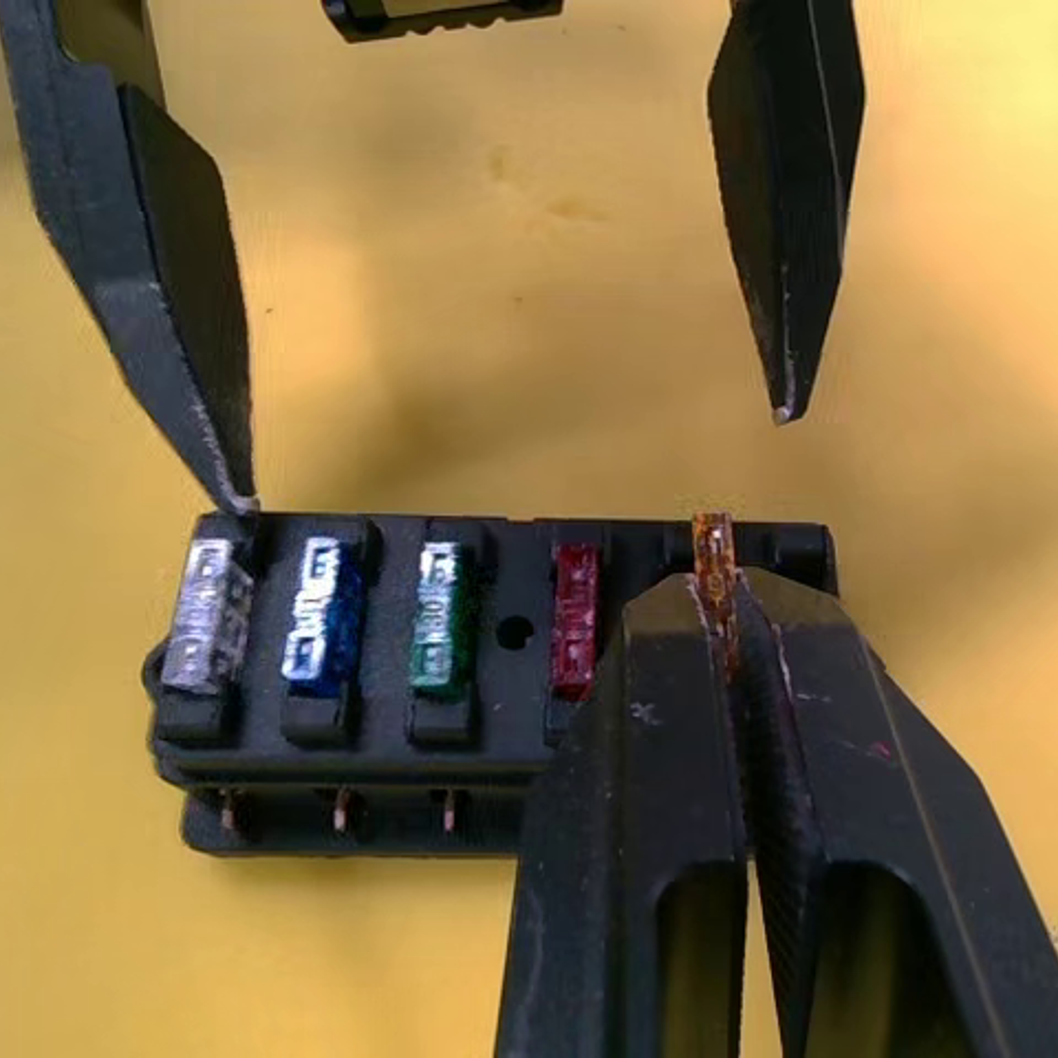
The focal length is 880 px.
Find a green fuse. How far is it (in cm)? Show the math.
Pixel: (441, 655)
Edges: (440, 543), (440, 697)
Apparent size = 697 − 543 = 154 px
Real size ≈ 2.2 cm
Distance = focal length × real size / apparent size = 880 × 2.2 / 154 = 12.6 cm
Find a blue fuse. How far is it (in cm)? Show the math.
Pixel: (322, 644)
Edges: (314, 695), (340, 541)
Apparent size = √((340 − 314)² + (695 − 541)²) = 156 px
Real size ≈ 2.2 cm
Distance = focal length × real size / apparent size = 880 × 2.2 / 156 = 12.4 cm
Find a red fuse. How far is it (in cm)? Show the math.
Pixel: (578, 560)
Edges: (572, 699), (577, 545)
Apparent size = √((577 − 572)² + (699 − 545)²) = 154 px
Real size ≈ 2.2 cm
Distance = focal length × real size / apparent size = 880 × 2.2 / 154 = 12.6 cm
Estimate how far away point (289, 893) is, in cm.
12.8
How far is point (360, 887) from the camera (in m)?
0.129
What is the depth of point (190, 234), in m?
0.118
